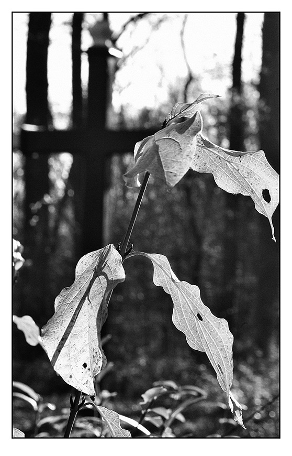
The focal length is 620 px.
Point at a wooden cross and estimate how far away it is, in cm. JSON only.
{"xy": [89, 145], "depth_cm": 284.7}
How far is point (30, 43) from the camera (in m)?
3.019
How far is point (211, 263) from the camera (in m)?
3.164
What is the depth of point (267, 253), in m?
3.089
